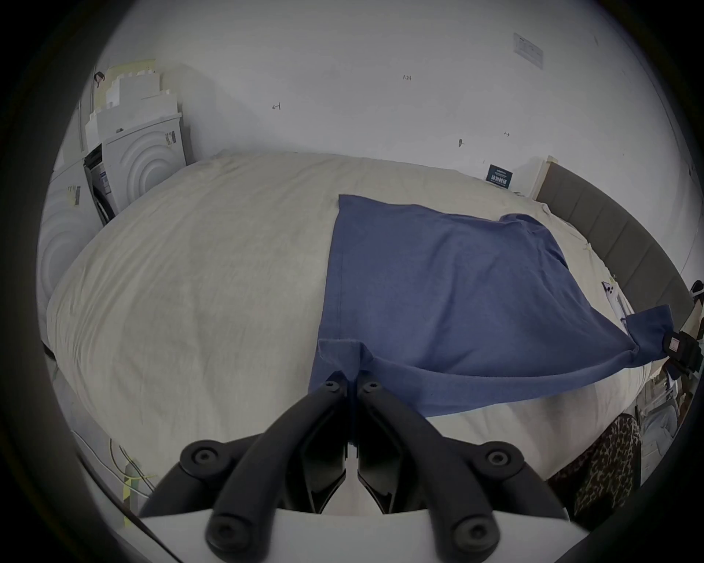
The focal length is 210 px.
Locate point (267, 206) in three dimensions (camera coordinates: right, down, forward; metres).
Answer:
(-0.184, -0.166, 0.410)

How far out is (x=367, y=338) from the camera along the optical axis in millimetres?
206

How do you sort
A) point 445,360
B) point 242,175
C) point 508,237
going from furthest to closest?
point 242,175 → point 508,237 → point 445,360

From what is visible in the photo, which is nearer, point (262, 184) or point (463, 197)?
point (262, 184)

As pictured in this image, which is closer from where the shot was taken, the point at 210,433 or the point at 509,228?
the point at 210,433

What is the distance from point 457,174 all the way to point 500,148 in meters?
0.370

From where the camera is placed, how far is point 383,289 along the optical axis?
25.8 cm

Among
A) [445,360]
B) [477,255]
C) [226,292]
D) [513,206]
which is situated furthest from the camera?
[513,206]

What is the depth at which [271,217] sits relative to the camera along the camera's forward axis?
37.4 cm

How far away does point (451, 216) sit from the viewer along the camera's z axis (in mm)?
425

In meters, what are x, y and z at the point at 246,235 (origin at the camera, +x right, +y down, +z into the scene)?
(-0.188, -0.083, 0.331)

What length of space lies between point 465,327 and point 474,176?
3.735 ft

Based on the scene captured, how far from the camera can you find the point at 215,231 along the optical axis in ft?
1.099

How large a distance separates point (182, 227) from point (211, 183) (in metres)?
0.287

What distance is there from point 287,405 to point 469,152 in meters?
1.293

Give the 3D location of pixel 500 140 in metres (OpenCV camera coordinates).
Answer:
(0.824, -0.791, 0.782)

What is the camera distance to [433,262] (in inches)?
11.89

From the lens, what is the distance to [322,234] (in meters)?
0.347

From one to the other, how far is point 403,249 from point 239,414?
0.305 meters

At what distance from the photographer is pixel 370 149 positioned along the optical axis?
937 mm

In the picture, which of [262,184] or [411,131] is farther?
[411,131]

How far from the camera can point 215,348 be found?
18.8 cm

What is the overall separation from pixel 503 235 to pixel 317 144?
3.197ft
